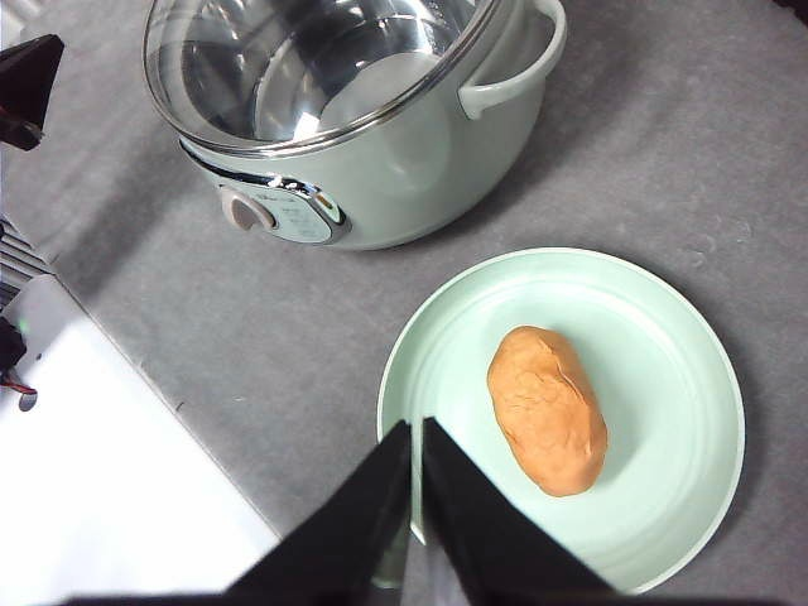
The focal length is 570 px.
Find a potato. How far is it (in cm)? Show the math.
Position in the image: (548, 408)
Edge pixels: (510, 332), (585, 490)
Span in the image = √((585 - 510)² + (490 - 332)²) = 175 px
Real span ≈ 9.2 cm
Depth = focal length · real span / span in the image = 570 · 9.2 / 175 = 30.0 cm
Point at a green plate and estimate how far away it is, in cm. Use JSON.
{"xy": [658, 314], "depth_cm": 33.1}
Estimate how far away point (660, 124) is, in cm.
39.1
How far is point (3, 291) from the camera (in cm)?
53.3
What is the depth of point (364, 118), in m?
0.295
